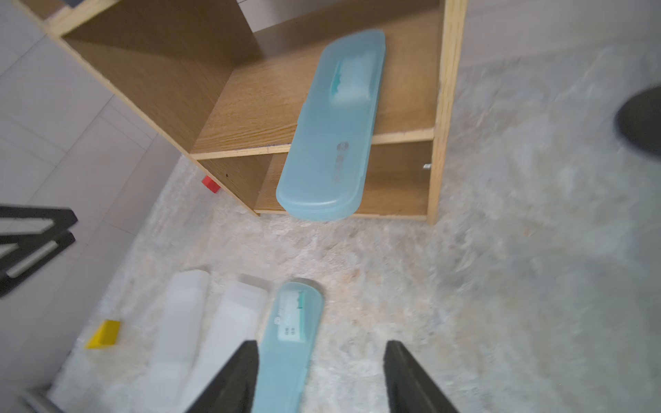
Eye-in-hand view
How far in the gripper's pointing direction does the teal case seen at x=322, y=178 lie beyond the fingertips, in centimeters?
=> about 12.6 cm
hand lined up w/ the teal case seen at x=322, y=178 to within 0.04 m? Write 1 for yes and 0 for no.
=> 1
